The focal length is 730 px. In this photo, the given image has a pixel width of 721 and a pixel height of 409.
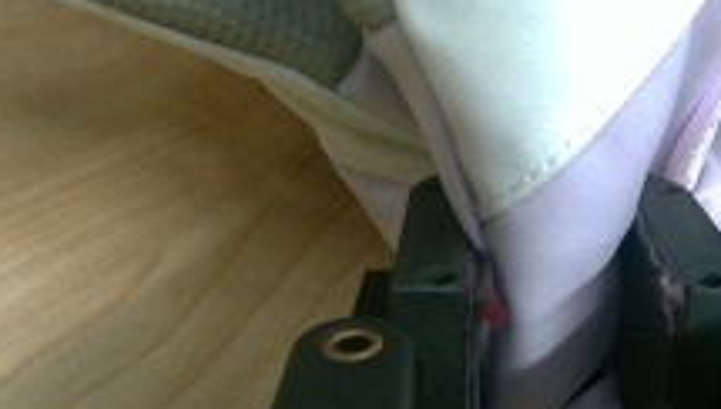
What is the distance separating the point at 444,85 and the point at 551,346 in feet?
0.115

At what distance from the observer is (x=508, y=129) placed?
0.074 meters

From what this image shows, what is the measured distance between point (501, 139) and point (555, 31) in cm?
1.2

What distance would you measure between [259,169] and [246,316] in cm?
3.1

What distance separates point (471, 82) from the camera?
2.89 inches

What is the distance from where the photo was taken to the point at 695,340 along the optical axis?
0.069m

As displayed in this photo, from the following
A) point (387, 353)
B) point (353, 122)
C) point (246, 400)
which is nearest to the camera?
point (387, 353)

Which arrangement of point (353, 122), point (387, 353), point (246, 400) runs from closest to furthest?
point (387, 353) < point (353, 122) < point (246, 400)

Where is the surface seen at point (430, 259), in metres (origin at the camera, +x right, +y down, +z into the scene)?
(0.008, 0.006, 0.079)

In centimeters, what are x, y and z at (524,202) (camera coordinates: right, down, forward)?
(1.8, 0.0, 7.7)

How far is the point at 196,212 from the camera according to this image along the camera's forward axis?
146 millimetres

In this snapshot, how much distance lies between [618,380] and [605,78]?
0.132 ft

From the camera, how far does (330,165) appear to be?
0.157m

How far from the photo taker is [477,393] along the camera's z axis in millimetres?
83

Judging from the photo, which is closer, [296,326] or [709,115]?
[709,115]

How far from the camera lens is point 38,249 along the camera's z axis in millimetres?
136

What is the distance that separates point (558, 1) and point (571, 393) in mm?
50

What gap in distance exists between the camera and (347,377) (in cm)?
6.6

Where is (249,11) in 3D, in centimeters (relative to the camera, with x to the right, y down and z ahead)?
(-1.2, -2.2, 8.4)

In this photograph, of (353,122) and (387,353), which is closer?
(387,353)

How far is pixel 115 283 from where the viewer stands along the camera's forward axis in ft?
0.449

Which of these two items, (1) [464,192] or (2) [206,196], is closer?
(1) [464,192]
